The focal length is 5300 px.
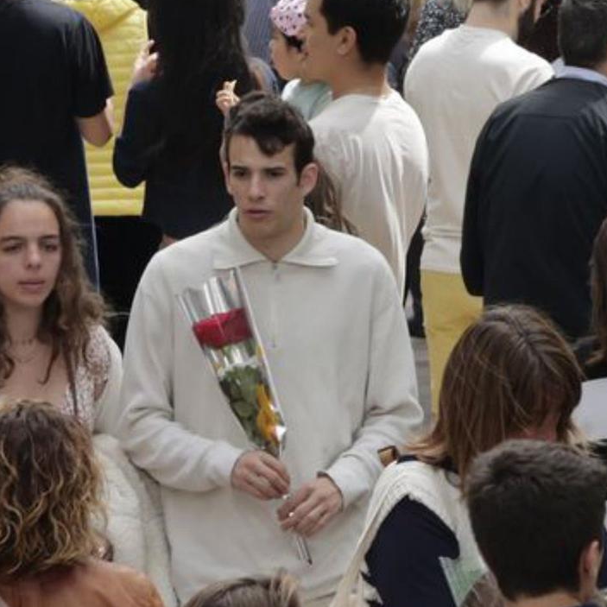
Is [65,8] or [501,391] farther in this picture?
[65,8]

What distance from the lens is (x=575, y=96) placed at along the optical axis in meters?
15.1

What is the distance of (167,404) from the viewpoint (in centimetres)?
1301

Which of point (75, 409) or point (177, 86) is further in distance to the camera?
point (177, 86)

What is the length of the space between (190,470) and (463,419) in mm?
1707

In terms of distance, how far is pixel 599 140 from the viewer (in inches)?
588

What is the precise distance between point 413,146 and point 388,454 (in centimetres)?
298

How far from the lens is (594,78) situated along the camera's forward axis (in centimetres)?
1517

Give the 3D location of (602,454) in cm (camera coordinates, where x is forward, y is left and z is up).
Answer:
(1258, -71, -36)

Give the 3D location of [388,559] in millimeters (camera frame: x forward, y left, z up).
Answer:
(11119, -177, -538)

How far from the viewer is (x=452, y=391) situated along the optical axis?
36.6 feet

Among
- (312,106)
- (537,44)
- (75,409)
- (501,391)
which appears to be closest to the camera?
(501,391)

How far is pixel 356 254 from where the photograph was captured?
43.2ft

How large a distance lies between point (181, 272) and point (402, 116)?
2.95 meters

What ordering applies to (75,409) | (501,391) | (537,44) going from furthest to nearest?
(537,44)
(75,409)
(501,391)

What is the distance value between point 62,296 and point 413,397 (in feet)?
3.12

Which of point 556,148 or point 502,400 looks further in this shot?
point 556,148

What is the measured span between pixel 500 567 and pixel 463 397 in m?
2.32

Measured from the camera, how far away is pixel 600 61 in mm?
15188

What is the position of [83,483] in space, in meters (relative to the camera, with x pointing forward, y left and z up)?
(10.79, 0.45, -0.37)

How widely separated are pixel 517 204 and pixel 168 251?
2.14m

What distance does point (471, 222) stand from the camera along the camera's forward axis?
51.0 feet

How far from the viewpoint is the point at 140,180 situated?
1687 centimetres
